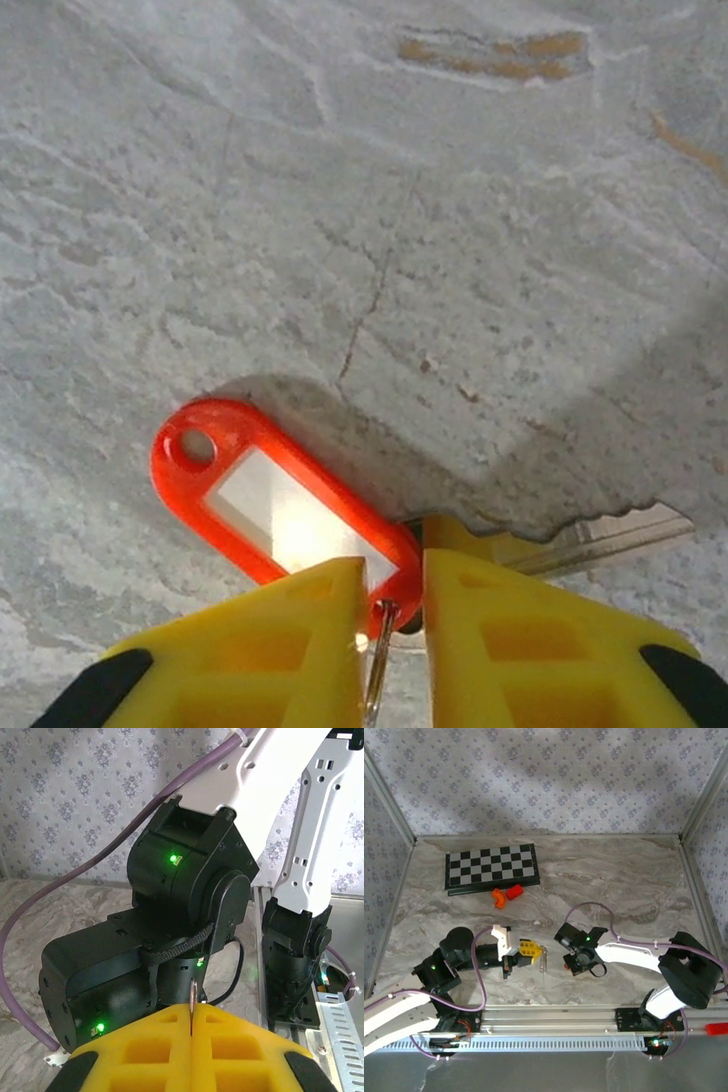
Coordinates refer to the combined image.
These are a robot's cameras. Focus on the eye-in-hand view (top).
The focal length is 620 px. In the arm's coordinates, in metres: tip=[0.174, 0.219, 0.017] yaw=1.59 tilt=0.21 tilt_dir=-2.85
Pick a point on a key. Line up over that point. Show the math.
Key: at (601, 536)
Where the gripper would land: (397, 572)
Offset right in the image ≈ 0.031 m
Offset up in the image ≈ 0.005 m
Image right, in the arm's axes = (cos(yaw), sin(yaw)) = (cos(1.59), sin(1.59)) = (-0.019, 1.000)
Image up, in the arm's axes = (-sin(yaw), cos(yaw)) = (-1.000, -0.019)
Move = offset right * image right + offset up * image up = 0.031 * (-0.019, 1.000) + 0.005 * (-1.000, -0.019) = (-0.006, 0.031) m
New position = tip + move = (0.174, 0.219) + (-0.006, 0.031) = (0.168, 0.250) m
Length of the move = sqrt((-0.006)^2 + 0.031^2) = 0.032 m
Lined up before moving (within 0.02 m)? 0.032 >= 0.02, so no
